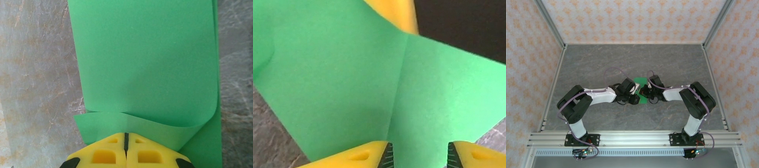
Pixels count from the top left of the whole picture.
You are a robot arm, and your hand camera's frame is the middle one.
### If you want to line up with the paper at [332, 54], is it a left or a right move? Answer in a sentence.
With respect to the fingers, the paper at [332, 54] is located on the left.

